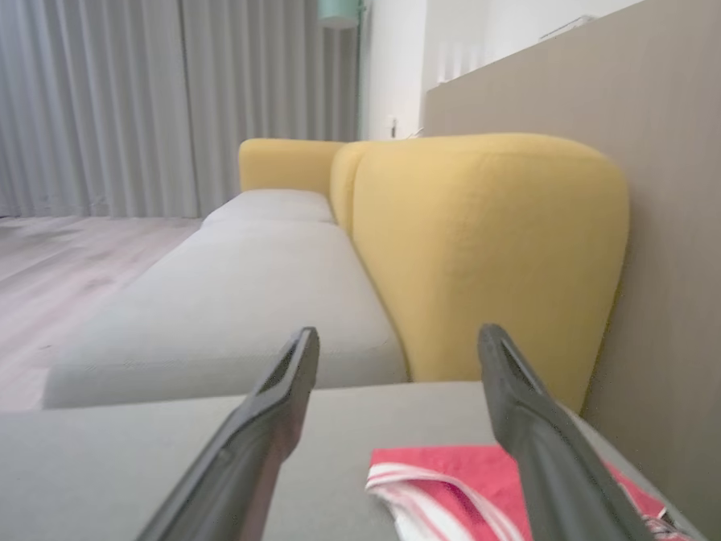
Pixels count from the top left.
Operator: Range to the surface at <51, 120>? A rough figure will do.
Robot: About 330 centimetres.
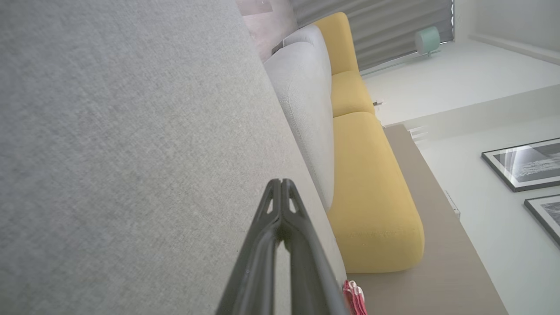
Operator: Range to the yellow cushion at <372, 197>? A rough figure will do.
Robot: About 95 centimetres.
